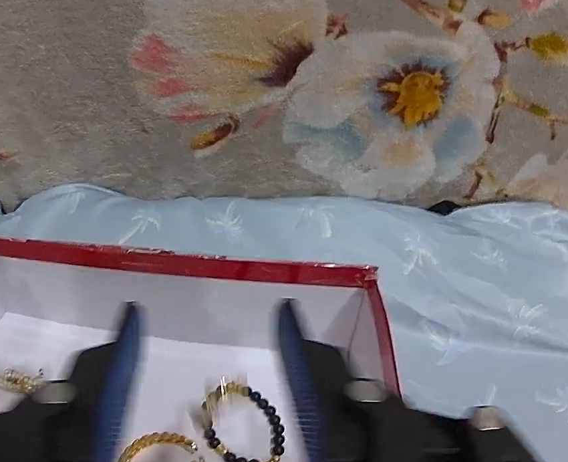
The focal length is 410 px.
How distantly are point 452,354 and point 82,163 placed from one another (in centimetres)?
42.0

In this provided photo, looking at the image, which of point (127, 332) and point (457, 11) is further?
point (457, 11)

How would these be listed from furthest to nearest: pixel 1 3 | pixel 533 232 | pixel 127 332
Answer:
pixel 533 232 > pixel 1 3 > pixel 127 332

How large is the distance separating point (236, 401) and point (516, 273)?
28.4 centimetres

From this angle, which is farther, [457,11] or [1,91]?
[1,91]

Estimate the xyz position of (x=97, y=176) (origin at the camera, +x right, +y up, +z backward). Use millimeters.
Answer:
(-210, 61, -434)

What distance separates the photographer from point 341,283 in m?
0.281

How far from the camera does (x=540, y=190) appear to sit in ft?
1.400

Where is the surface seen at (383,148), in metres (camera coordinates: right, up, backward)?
(0.102, 0.081, -0.405)

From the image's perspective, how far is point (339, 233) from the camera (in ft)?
1.240

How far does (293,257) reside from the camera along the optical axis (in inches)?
14.12

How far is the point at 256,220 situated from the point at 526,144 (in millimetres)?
305

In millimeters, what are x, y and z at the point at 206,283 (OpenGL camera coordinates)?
(-54, -36, -284)

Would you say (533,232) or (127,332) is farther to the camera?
(533,232)

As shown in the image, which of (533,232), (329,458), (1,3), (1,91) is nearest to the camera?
(329,458)

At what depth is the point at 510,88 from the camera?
1.142ft

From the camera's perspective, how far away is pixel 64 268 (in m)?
0.284

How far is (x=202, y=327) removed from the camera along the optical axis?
310 millimetres

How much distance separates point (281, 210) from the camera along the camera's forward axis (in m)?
0.401

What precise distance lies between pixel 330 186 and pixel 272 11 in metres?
0.197

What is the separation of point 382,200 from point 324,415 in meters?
0.398

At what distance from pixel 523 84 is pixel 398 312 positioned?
0.251 metres

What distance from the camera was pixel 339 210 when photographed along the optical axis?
0.405 metres
